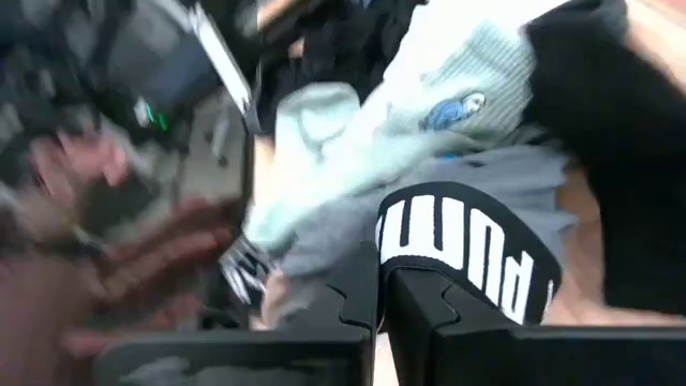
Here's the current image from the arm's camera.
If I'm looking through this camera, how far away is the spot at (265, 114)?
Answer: ~37.3 cm
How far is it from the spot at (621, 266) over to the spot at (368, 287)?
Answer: ~16.1 cm
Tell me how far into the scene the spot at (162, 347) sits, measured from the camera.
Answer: ~3.4 cm
